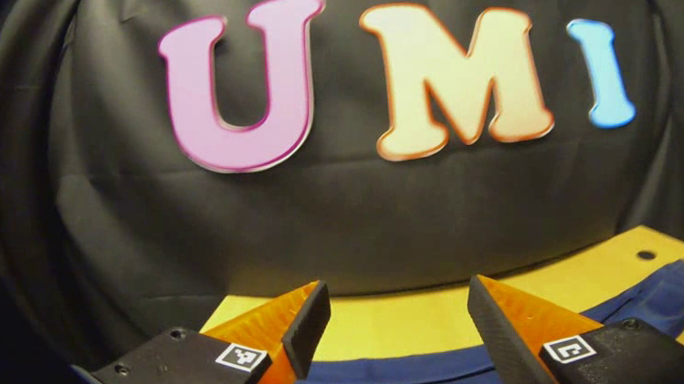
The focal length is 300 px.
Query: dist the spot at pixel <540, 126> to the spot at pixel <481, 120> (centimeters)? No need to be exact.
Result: It's about 7 cm.
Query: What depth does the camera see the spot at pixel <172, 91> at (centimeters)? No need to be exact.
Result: About 20 cm from the camera.
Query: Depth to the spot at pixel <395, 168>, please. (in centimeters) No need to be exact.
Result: 22 cm or so.
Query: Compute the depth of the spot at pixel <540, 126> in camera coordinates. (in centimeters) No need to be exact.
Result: I'd estimate 21 cm.
